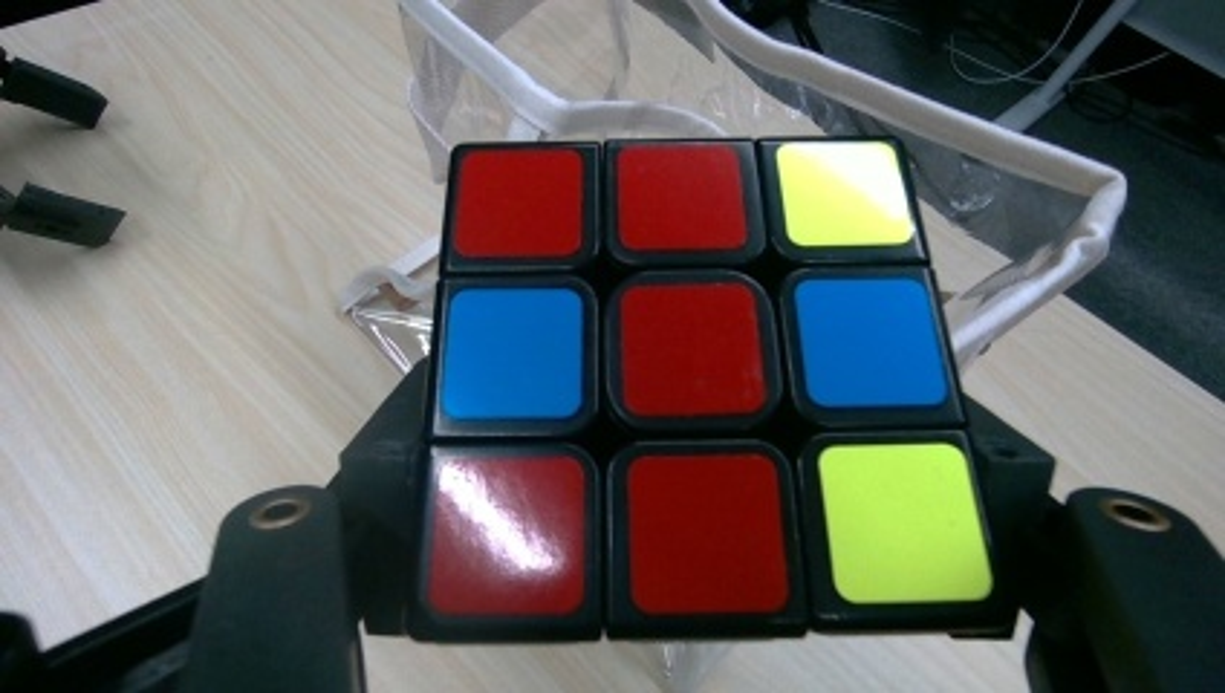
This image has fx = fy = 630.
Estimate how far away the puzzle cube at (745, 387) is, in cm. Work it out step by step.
Physical span ≈ 5.0 cm
Opposite edges: (428, 392), (957, 385)
Apparent span = sqrt((957 - 428)^2 + (392 - 385)^2) = 529 px
Depth = focal length * physical span / apparent span = 630 * 5.0 / 529 = 6.0 cm
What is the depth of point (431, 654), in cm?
25.0
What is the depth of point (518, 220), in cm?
6.7
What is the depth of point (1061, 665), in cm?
6.2
